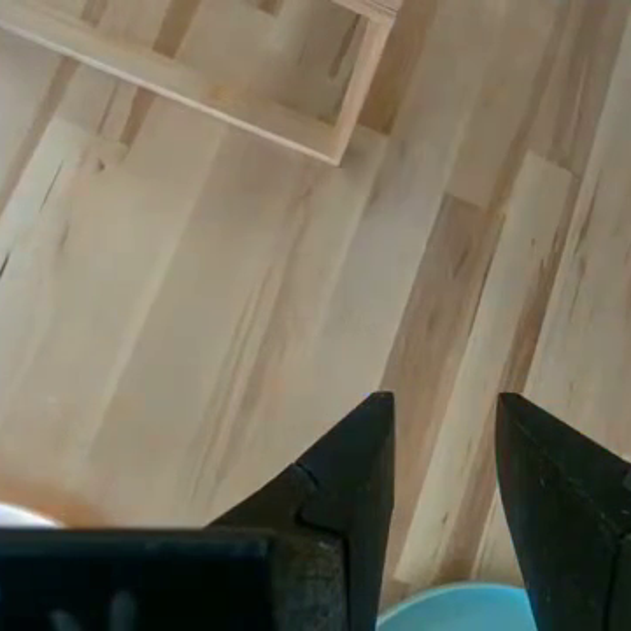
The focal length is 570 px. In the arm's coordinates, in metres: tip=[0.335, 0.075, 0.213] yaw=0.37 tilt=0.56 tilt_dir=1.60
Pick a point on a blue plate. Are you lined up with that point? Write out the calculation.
Blue plate: at (465, 605)
Where the gripper would land: (339, 420)
Error right in the picture ≈ 0.074 m
Error up in the picture ≈ -0.104 m
Picture right, in the arm's axes = (cos(yaw), sin(yaw)) = (cos(0.37), sin(0.37)) = (0.932, 0.362)
Picture up, in the arm's axes = (-sin(yaw), cos(yaw)) = (-0.362, 0.932)
Move = error right * picture right + error up * picture up = 0.074 * (0.932, 0.362) + (-0.104) * (-0.362, 0.932) = (0.107, -0.070) m
Goal = tip + move = (0.335, 0.075) + (0.107, -0.070) = (0.442, 0.005) m
Distance to move = sqrt(0.107^2 + (-0.070)^2) = 0.128 m
Lined up (within 0.02 m)? 0.128 >= 0.02, so no
